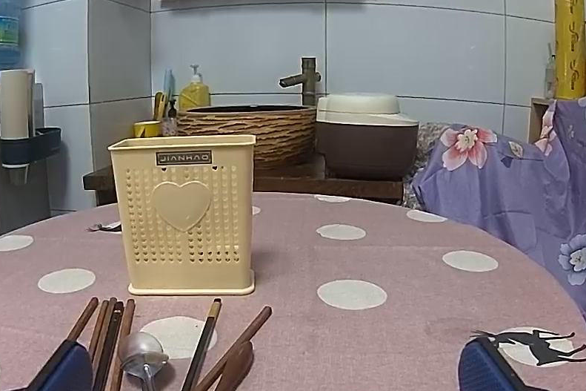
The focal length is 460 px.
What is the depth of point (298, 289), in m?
0.476
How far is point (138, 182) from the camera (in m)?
0.429
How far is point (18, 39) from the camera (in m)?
1.060
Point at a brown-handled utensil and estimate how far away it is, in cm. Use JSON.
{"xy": [127, 314], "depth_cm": 41.0}
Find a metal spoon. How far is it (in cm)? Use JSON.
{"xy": [144, 357], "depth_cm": 32.9}
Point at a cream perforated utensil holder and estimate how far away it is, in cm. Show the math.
Location: (185, 193)
Opposite edges: (119, 214), (251, 214)
Apparent size = 251 - 119 = 132 px
Physical size ≈ 13.3 cm
Distance from the camera = focal length · physical size / apparent size = 460 · 13.3 / 132 = 46.3 cm
